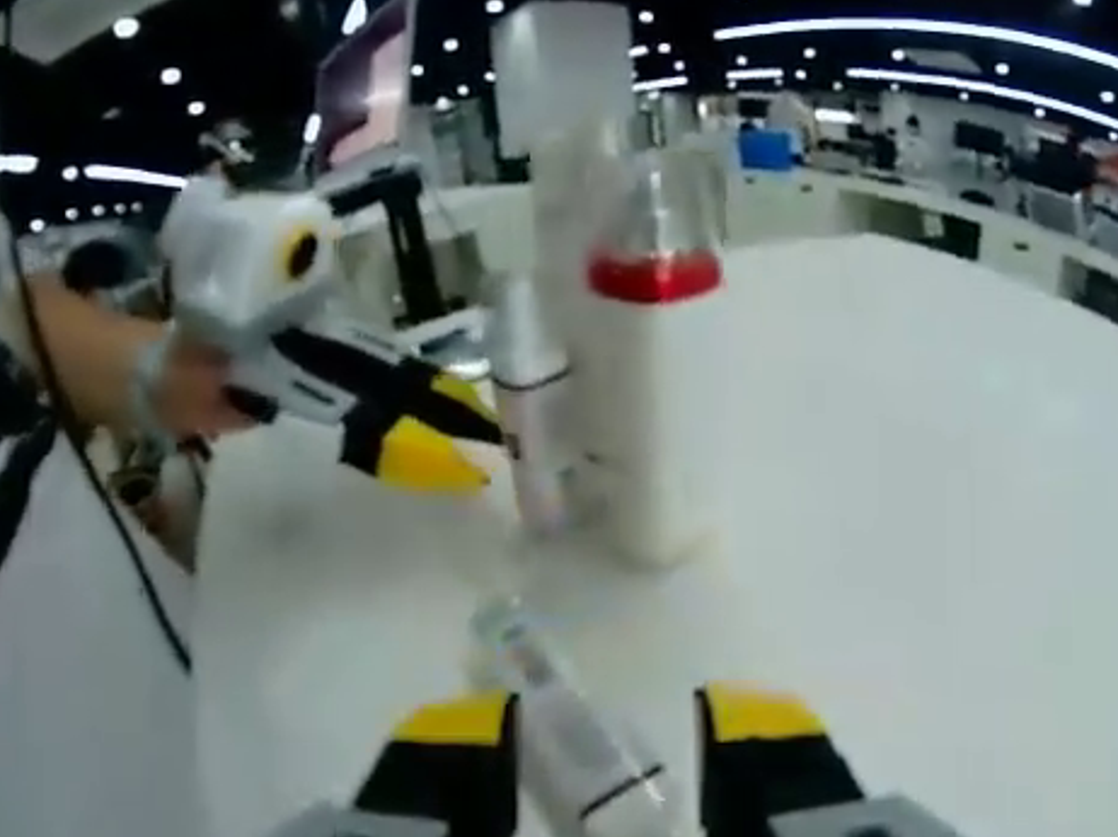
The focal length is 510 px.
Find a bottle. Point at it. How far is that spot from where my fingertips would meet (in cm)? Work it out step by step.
Where the fingertips would meet: at (651, 672), depth ≈ 12.8 cm
Bottle: at (528, 368), depth ≈ 18.5 cm
Ahead = object depth − fingertip depth = 18.5 − 12.8 = 5.7 cm
Right of the fingertips ≈ -4.1 cm
Down from the fingertips ≈ -9.2 cm
Total distance = √(ahead² + right² + down²) = √(5.7² + (-4.1)² + (-9.2)²) = 11.6 cm
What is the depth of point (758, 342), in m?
0.405
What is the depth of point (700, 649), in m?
0.181
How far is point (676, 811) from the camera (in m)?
0.131
